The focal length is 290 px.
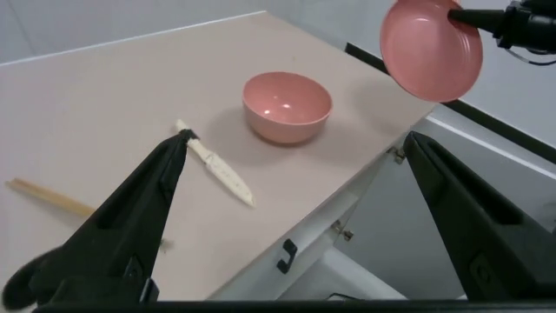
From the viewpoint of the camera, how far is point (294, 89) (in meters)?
0.52

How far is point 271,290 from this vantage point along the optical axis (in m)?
0.62

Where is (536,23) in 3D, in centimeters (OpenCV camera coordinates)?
(33.2, -17.4, 36.1)

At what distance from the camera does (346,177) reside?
1.466 ft

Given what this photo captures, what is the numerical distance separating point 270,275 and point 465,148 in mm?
499

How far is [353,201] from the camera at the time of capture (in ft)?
2.85

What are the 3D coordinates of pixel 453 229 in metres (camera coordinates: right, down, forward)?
(0.059, 0.023, 0.093)

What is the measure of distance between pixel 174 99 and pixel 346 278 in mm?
953

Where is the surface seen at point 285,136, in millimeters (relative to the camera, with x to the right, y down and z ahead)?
(13, -36, 431)

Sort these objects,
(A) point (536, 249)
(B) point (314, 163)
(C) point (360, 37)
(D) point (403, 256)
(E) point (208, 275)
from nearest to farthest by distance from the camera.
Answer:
(A) point (536, 249) → (E) point (208, 275) → (B) point (314, 163) → (D) point (403, 256) → (C) point (360, 37)

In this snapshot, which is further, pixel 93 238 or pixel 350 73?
pixel 350 73

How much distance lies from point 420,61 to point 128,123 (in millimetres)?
492

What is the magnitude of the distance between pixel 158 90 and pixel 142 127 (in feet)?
0.36

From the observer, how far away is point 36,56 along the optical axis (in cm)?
56.9

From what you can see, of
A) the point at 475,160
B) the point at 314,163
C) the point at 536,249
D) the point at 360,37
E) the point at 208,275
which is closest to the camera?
the point at 536,249

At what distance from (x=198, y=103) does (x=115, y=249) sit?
49.7cm

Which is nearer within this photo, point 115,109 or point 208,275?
point 208,275

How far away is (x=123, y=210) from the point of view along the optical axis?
8.8 centimetres

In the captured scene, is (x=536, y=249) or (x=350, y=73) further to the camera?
(x=350, y=73)

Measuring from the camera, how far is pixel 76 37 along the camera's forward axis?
0.59 meters

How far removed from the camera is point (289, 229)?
0.37m

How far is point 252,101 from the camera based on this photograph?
49.5 centimetres

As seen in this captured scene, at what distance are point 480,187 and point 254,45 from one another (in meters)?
0.73
